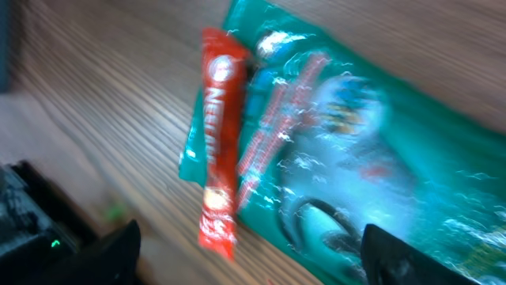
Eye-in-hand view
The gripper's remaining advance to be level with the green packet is 4cm.
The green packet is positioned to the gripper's right.
